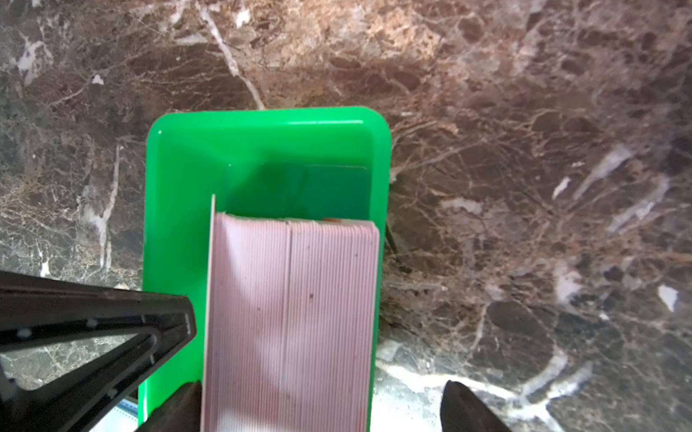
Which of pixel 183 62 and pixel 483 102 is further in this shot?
pixel 183 62

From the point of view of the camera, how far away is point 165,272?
116 millimetres

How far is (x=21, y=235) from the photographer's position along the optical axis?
18.1 cm

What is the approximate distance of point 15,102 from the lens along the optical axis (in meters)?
0.183

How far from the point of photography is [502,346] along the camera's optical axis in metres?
0.125

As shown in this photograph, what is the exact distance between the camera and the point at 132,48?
0.164 m

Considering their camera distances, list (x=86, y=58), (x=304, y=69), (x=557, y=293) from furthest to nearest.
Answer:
(x=86, y=58) > (x=304, y=69) > (x=557, y=293)

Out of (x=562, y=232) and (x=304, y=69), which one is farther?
(x=304, y=69)

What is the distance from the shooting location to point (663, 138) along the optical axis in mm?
118

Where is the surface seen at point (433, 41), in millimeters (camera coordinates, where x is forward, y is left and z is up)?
(133, -37, 70)

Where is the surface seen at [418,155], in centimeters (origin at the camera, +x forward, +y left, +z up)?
(13.4, -3.1, 2.4)

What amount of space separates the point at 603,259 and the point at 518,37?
0.286 feet

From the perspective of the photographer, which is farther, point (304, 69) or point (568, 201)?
point (304, 69)

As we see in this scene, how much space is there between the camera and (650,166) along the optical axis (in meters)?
0.119

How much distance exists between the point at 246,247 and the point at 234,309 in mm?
20

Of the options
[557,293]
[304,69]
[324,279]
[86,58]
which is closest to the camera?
[324,279]

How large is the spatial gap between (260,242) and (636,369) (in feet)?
0.477

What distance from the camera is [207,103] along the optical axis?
0.154m

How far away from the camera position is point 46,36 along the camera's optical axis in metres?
0.178

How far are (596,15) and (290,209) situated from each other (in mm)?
140

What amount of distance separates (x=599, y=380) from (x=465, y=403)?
0.075m

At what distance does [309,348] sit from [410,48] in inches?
4.84

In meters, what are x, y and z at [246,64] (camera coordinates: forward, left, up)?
(0.150, 0.052, 0.073)
